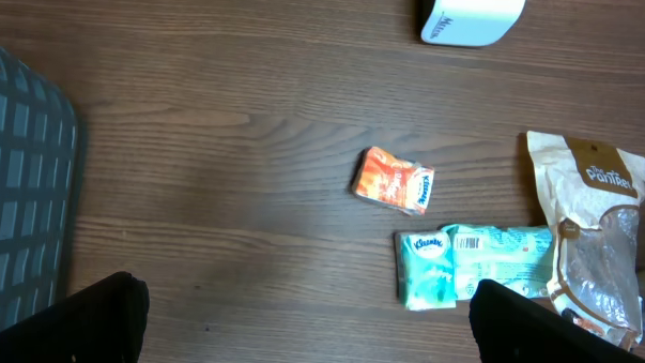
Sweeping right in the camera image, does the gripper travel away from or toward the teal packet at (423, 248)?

toward

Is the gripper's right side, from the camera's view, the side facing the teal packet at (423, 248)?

yes

